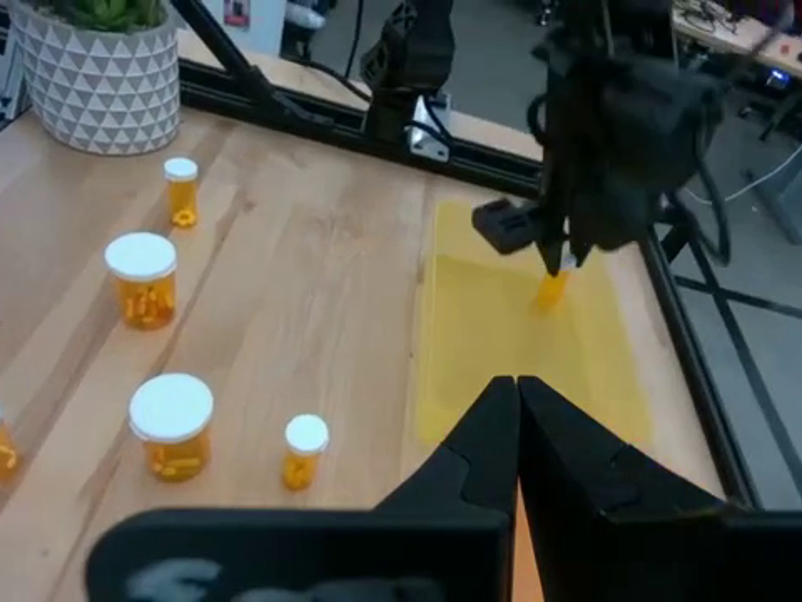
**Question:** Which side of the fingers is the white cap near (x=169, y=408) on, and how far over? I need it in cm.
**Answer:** 18.3 cm to the left

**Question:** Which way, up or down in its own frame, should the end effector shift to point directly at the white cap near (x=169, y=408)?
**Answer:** down

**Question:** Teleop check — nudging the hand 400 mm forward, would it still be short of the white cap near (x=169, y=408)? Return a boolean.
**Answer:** false

